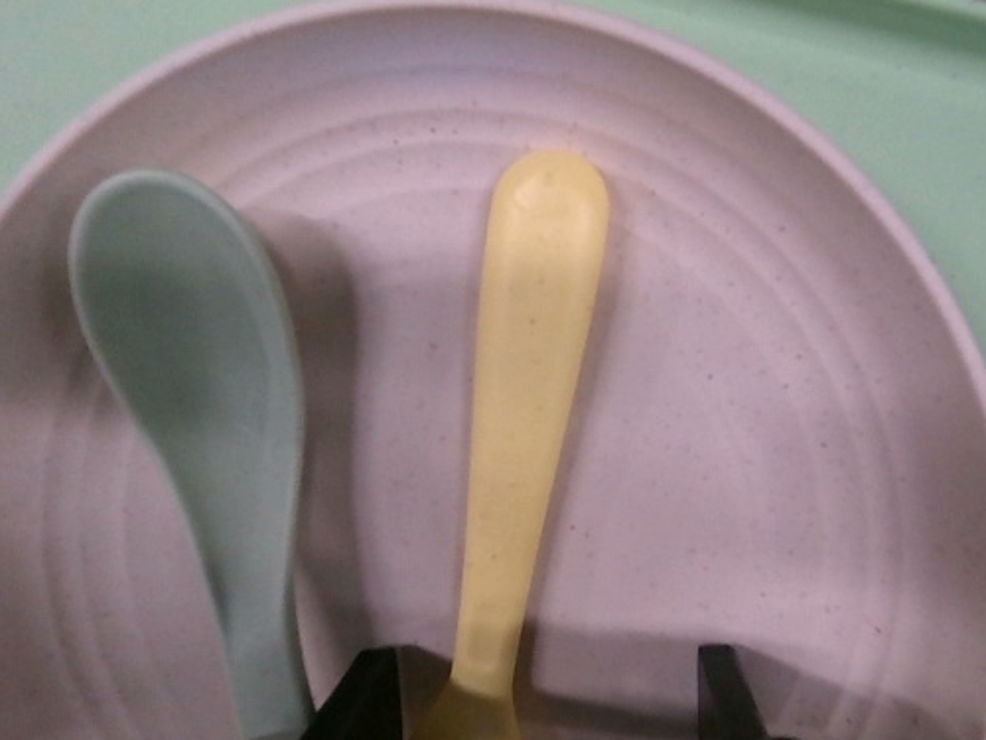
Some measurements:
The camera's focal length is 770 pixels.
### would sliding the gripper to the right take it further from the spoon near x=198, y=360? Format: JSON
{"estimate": true}

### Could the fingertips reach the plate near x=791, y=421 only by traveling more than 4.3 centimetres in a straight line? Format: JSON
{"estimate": true}

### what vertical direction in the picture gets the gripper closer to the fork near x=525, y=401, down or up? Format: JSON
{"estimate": "up"}

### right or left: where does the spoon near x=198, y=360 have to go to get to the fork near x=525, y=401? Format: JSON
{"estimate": "right"}

